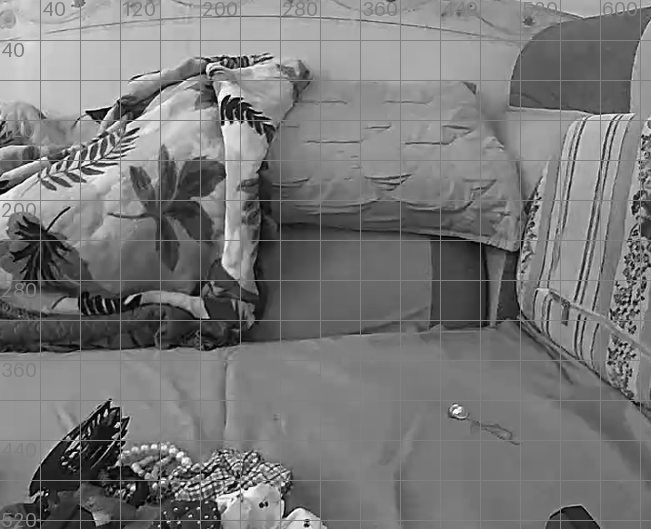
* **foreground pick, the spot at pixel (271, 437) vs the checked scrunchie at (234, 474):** the checked scrunchie at (234, 474)
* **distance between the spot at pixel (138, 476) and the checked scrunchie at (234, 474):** 8.4 centimeters
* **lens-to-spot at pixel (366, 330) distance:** 77.2 centimeters
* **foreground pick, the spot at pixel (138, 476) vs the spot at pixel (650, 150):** the spot at pixel (138, 476)
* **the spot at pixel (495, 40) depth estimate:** 101.1 centimeters
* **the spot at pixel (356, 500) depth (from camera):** 39.8 centimeters
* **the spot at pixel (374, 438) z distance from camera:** 48.7 centimeters
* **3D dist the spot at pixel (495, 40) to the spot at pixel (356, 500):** 95.7 centimeters
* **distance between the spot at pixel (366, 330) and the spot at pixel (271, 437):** 31.3 centimeters
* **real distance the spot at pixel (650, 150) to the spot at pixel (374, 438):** 43.3 centimeters
